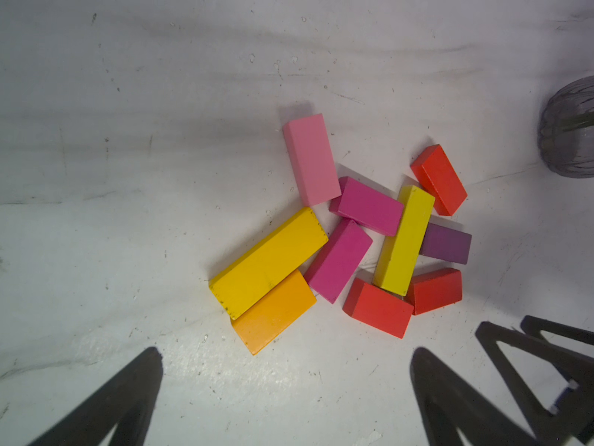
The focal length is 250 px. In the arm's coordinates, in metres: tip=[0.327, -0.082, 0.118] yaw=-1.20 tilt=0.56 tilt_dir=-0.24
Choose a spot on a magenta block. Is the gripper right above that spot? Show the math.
Magenta block: at (335, 264)
Where the gripper would land: (248, 295)
Offset right in the picture ≈ 0.069 m
Offset up in the picture ≈ 0.016 m
Picture right, in the arm's axes = (cos(yaw), sin(yaw)) = (cos(-1.20), sin(-1.20)) = (0.362, -0.932)
Picture up, in the arm's axes = (-sin(yaw), cos(yaw)) = (0.932, 0.362)
Move = offset right × picture right + offset up × picture up = 0.069 × (0.362, -0.932) + 0.016 × (0.932, 0.362) = (0.040, -0.059) m
Target = tip + move = (0.327, -0.082) + (0.040, -0.059) = (0.367, -0.141) m
Distance to move = √(0.040² + (-0.059)²) = 0.071 m
Lined up (within 0.02 m)? 0.071 ≥ 0.02, so no
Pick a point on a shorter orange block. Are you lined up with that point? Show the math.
Shorter orange block: at (258, 326)
Where the gripper would land: (248, 295)
Offset right in the picture ≈ 0.007 m
Offset up in the picture ≈ -0.022 m
Picture right, in the arm's axes = (cos(yaw), sin(yaw)) = (cos(-1.20), sin(-1.20)) = (0.362, -0.932)
Picture up, in the arm's axes = (-sin(yaw), cos(yaw)) = (0.932, 0.362)
Move = offset right × picture right + offset up × picture up = 0.007 × (0.362, -0.932) + (-0.022) × (0.932, 0.362) = (-0.018, -0.014) m
Target = tip + move = (0.327, -0.082) + (-0.018, -0.014) = (0.309, -0.096) m
Distance to move = √((-0.018)² + (-0.014)²) = 0.023 m
Lined up (within 0.02 m)? 0.023 ≥ 0.02, so no
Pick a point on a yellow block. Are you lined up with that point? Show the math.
Yellow block: at (254, 274)
Where the gripper would land: (248, 295)
Offset right in the picture ≈ 0.004 m
Offset up in the picture ≈ 0.013 m
Picture right, in the arm's axes = (cos(yaw), sin(yaw)) = (cos(-1.20), sin(-1.20)) = (0.362, -0.932)
Picture up, in the arm's axes = (-sin(yaw), cos(yaw)) = (0.932, 0.362)
Move = offset right × picture right + offset up × picture up = 0.004 × (0.362, -0.932) + 0.013 × (0.932, 0.362) = (0.014, 0.001) m
Target = tip + move = (0.327, -0.082) + (0.014, 0.001) = (0.341, -0.081) m
Distance to move = √(0.014² + 0.001²) = 0.014 m
Lined up (within 0.02 m)? 0.014 < 0.02, so yes
